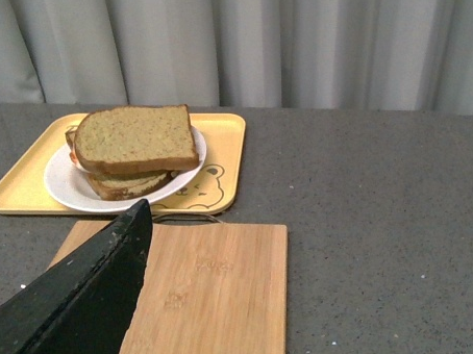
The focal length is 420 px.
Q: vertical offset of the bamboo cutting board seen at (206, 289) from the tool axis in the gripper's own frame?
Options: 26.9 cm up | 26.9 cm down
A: 26.9 cm down
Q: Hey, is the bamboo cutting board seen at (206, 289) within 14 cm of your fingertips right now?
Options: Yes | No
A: No
